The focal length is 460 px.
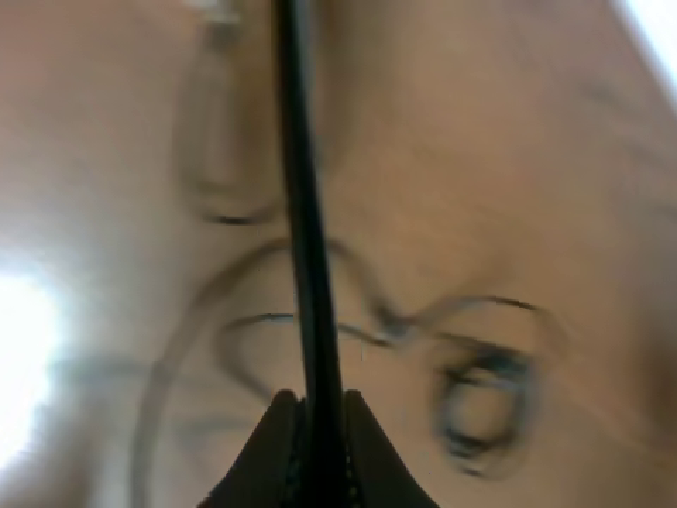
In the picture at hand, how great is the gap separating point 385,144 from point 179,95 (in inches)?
6.53

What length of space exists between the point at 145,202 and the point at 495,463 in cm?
43.3

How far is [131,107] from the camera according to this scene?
297mm

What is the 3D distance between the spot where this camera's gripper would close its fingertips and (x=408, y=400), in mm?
355

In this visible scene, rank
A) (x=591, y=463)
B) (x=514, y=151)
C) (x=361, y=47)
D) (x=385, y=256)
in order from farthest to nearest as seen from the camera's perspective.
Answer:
1. (x=591, y=463)
2. (x=514, y=151)
3. (x=385, y=256)
4. (x=361, y=47)

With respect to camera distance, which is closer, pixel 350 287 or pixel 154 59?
pixel 154 59

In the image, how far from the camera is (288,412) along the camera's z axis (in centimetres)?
8.1

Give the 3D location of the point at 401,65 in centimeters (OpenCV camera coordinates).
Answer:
(5.1, -15.5, 37.9)

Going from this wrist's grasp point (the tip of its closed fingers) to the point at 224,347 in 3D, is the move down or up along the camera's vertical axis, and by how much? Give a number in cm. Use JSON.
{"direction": "down", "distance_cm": 3.8}

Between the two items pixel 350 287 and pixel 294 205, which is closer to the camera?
pixel 294 205

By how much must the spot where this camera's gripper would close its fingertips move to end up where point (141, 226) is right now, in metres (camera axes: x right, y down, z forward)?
(-0.131, -0.053, 0.215)

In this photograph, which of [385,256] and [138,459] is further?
[385,256]

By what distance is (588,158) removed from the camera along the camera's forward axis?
48.7cm

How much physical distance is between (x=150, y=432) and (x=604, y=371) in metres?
0.50

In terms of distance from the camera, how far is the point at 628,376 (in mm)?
566

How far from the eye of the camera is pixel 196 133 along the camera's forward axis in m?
0.32

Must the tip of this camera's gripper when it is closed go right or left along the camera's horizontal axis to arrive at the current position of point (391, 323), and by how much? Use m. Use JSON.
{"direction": "right", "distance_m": 0.051}

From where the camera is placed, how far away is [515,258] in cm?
46.1

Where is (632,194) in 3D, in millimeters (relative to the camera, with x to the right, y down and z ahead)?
(329, -67, 524)

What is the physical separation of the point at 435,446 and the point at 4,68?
0.46 m

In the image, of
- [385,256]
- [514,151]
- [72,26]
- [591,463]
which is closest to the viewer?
[72,26]

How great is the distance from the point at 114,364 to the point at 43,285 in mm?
72

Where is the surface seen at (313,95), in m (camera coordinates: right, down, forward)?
(-0.019, -0.121, 0.350)

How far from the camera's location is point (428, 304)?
1.387 ft

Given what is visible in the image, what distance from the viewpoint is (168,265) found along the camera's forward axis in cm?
32.1

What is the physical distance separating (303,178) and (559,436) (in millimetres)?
421

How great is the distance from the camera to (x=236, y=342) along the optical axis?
350 millimetres
